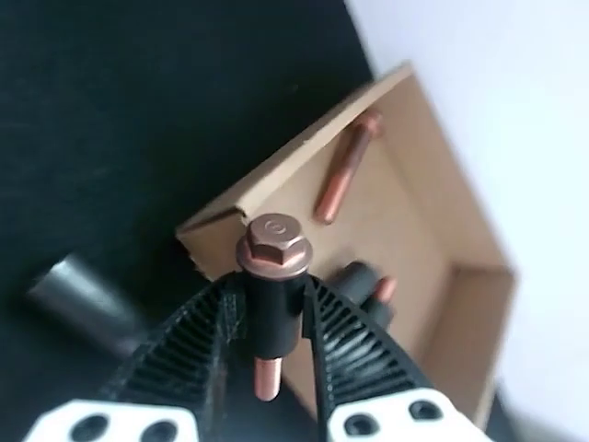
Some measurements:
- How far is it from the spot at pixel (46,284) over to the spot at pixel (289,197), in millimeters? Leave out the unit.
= 148
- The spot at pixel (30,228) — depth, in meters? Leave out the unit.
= 0.157
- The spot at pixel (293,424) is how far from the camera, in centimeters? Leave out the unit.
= 21.8
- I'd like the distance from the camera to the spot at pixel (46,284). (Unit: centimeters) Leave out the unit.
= 14.5
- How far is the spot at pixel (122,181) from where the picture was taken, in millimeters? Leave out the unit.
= 186
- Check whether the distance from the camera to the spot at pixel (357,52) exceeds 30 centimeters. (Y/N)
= Y
